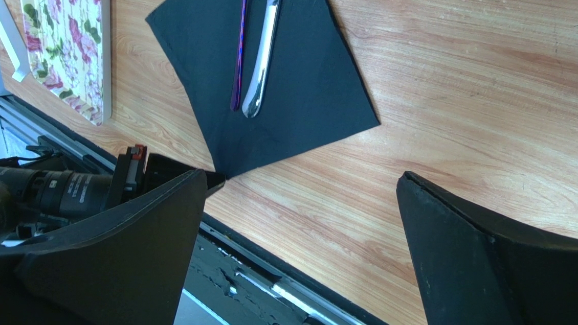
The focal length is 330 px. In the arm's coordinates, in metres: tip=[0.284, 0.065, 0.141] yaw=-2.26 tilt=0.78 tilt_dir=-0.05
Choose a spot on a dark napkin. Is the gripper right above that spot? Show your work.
Dark napkin: pixel (317, 109)
Spot straight below the gripper: (387, 121)
Error right in the image ≈ -0.061 m
Error up in the image ≈ 0.004 m
Image right, in the arm's axes = (cos(yaw), sin(yaw)) = (cos(-2.26), sin(-2.26)) = (-0.636, -0.772)
Image up, in the arm's axes = (-sin(yaw), cos(yaw)) = (0.772, -0.636)
Move = error right × image right + error up × image up = -0.061 × (-0.636, -0.772) + 0.004 × (0.772, -0.636) = (0.042, 0.045) m
Goal = tip + move = (0.284, 0.065) + (0.042, 0.045) = (0.326, 0.110) m
Distance to move = √(0.042² + 0.045²) = 0.062 m
Lined up (within 0.02 m)? 0.062 ≥ 0.02, so no
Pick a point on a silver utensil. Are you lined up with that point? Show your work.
Silver utensil: pixel (251, 103)
Spot straight below the gripper: (387, 121)
Error right in the image ≈ -0.135 m
Error up in the image ≈ 0.004 m
Image right, in the arm's axes = (cos(yaw), sin(yaw)) = (cos(-2.26), sin(-2.26)) = (-0.636, -0.772)
Image up, in the arm's axes = (-sin(yaw), cos(yaw)) = (0.772, -0.636)
Move = error right × image right + error up × image up = -0.135 × (-0.636, -0.772) + 0.004 × (0.772, -0.636) = (0.089, 0.102) m
Goal = tip + move = (0.284, 0.065) + (0.089, 0.102) = (0.373, 0.167) m
Distance to move = √(0.089² + 0.102²) = 0.135 m
Lined up (within 0.02 m)? 0.135 ≥ 0.02, so no
